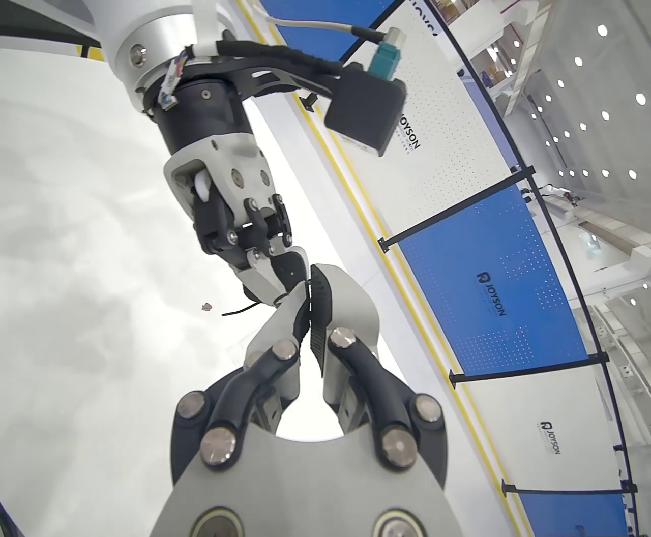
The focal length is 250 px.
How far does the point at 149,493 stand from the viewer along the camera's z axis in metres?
0.230

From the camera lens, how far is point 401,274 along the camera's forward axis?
81.77 inches

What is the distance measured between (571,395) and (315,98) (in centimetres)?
313.4

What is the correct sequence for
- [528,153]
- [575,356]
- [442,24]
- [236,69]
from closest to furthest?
[236,69]
[442,24]
[575,356]
[528,153]

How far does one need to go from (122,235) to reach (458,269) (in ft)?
6.756

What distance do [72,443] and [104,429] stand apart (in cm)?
2.5

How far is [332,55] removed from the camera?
69.08 inches

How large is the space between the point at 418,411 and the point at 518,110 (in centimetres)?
596.8

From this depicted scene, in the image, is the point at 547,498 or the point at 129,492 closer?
the point at 129,492

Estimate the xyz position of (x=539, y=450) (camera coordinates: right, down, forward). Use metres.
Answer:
(2.021, 1.598, 2.039)

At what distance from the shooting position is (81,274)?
0.255m

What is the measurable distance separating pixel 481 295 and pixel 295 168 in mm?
1690

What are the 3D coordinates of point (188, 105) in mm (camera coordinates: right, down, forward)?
(-73, -96, 137)

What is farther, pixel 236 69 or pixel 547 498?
pixel 547 498

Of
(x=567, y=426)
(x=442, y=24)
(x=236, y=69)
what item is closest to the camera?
(x=236, y=69)

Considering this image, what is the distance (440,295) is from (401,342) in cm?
53.9

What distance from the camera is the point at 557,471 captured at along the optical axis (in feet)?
6.525

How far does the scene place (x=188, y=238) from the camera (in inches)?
13.86

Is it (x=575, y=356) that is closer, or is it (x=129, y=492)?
(x=129, y=492)

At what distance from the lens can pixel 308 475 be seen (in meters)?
0.054

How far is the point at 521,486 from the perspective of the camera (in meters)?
2.204

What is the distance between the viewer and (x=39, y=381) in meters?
0.207

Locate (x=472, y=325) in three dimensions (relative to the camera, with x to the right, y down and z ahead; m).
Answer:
(1.307, 0.453, 2.003)
